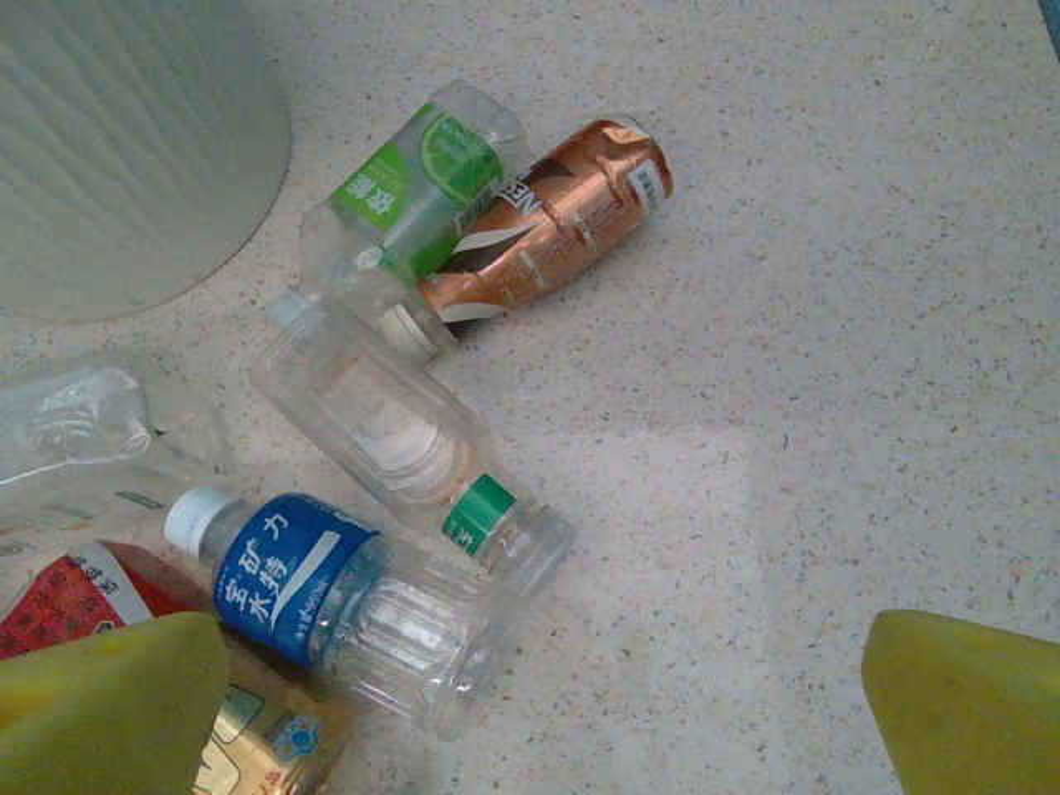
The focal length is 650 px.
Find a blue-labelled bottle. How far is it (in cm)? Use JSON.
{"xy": [348, 600], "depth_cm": 25.7}
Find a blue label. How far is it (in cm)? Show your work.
Position in the image: (285, 558)
Edge pixels: (251, 639), (322, 504)
Size in the image = sqrt((322 - 251)^2 + (639 - 504)^2) = 153 px
Physical size ≈ 6.0 cm
Depth = focal length * physical size / size in the image = 650 * 6.0 / 153 = 25.5 cm
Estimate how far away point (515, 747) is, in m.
0.291
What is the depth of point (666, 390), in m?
0.341
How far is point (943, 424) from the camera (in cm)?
32.9
